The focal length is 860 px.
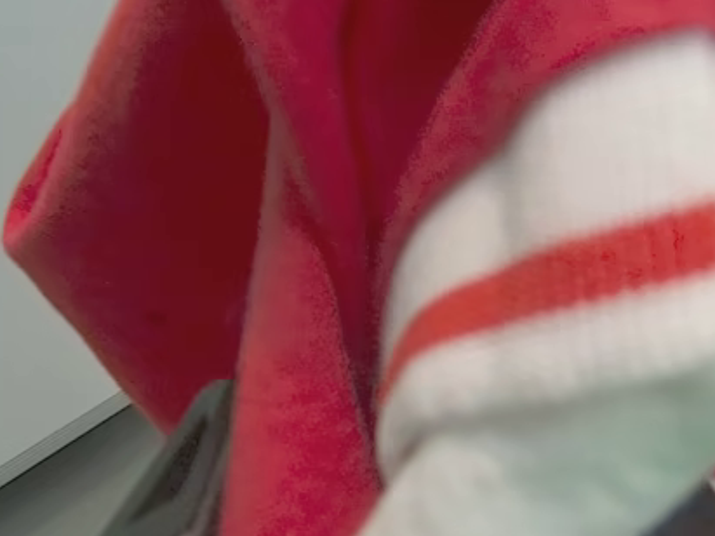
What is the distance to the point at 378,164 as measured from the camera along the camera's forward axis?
0.091 metres

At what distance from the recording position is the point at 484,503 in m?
0.071

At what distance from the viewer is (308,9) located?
0.084 metres

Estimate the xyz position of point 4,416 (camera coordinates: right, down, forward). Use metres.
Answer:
(-0.267, 0.114, 0.650)

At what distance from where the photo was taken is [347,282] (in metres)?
0.089

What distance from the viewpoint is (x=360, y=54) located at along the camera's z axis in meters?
0.089

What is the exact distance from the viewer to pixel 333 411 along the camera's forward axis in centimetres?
8.6

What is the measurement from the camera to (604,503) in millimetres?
70

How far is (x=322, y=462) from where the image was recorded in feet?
0.278

